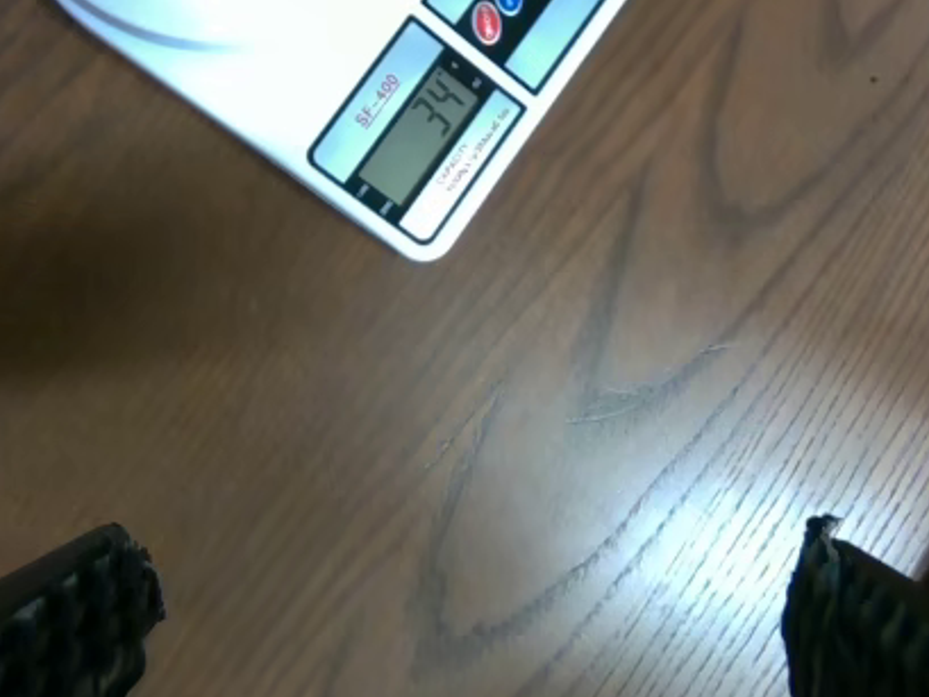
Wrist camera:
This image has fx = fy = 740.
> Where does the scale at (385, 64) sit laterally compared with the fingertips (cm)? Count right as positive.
-3.4
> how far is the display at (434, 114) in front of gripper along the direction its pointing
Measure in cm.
21.1
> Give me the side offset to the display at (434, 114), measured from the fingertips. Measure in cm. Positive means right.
-1.6
